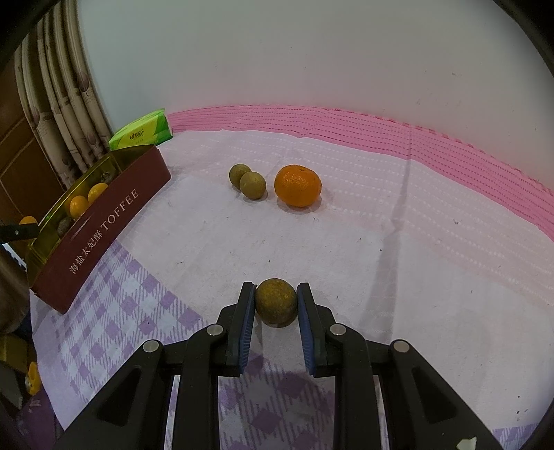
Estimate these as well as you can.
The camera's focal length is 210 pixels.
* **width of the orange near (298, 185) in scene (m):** 0.039
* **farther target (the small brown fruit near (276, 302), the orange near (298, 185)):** orange
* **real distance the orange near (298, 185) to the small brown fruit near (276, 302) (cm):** 9.5
